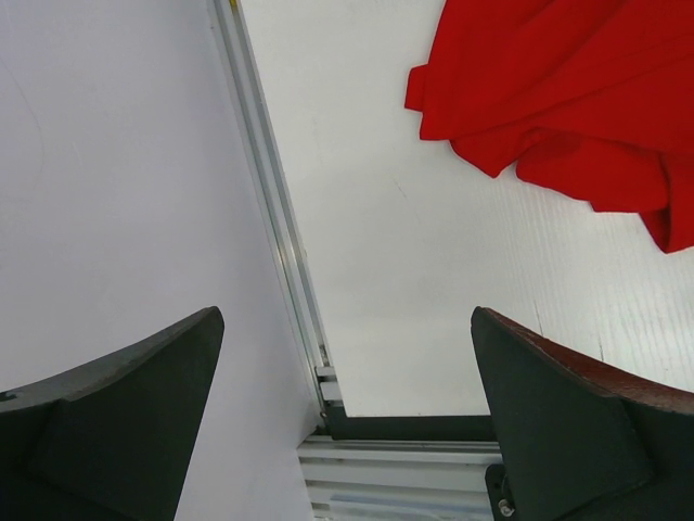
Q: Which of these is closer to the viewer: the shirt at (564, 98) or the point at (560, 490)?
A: the point at (560, 490)
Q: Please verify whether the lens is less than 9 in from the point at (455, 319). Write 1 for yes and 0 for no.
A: 0
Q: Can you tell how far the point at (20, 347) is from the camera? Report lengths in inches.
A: 10.5 in
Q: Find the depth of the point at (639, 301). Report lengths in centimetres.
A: 31.9 cm
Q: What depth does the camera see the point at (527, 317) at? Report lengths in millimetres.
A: 358 mm
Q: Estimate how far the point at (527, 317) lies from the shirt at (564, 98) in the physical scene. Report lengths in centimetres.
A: 17.3 cm
